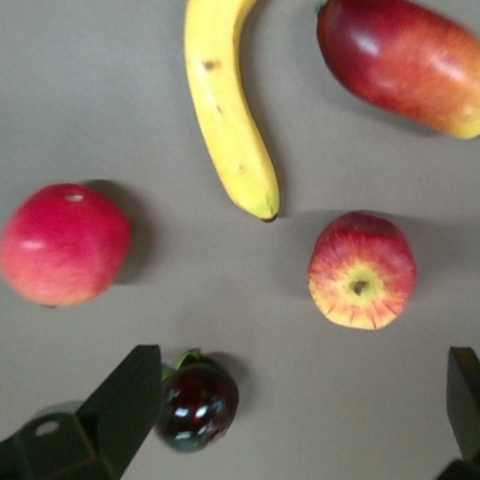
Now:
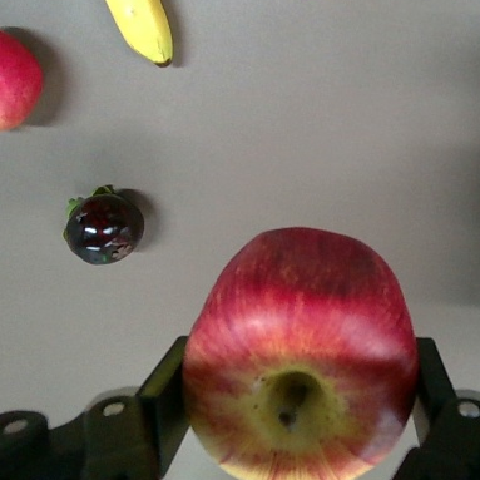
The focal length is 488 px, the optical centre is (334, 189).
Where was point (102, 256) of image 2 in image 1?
[193, 443]
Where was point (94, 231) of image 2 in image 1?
[186, 413]
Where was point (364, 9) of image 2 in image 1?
out of view
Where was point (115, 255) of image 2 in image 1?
[210, 442]
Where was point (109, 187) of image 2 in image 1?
[197, 351]
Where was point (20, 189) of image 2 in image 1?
[95, 354]
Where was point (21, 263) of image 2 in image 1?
hidden
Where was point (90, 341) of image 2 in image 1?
out of view
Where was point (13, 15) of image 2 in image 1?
[101, 168]
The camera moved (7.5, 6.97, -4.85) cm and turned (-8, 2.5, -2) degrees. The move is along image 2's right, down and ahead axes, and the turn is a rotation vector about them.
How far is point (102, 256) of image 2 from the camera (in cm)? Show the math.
Same point in image 1: (193, 443)
Lens distortion: small
Without the rotation = (193, 443) rotated by (8, -2.5, 2) degrees = (171, 359)
Parallax in y = 359 - 256 = 103 px
Pixels from centre = 359 - 189 = 170 px
Depth = (focal length * move down - pixels from centre * move ahead) / parallax = (488 * 6.97 - 170 * (-4.85)) / 103 = (3401.36 - (-824.5)) / 103 = 4225.86 / 103 = 41.0 cm
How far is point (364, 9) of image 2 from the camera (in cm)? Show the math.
Same point in image 1: out of view, so can't triangulate
Depth by eye ≈ 37.4 cm
